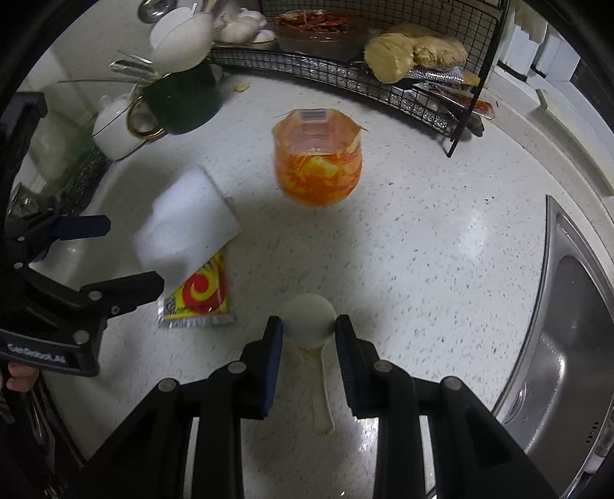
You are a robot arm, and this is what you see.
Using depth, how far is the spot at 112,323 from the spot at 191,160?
It comes to 171 millimetres.
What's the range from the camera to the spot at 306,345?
Roughly 104 millimetres from the viewpoint.
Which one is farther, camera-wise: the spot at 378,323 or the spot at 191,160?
Probably the spot at 191,160.
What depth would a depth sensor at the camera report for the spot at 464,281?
I'd say 137 millimetres.
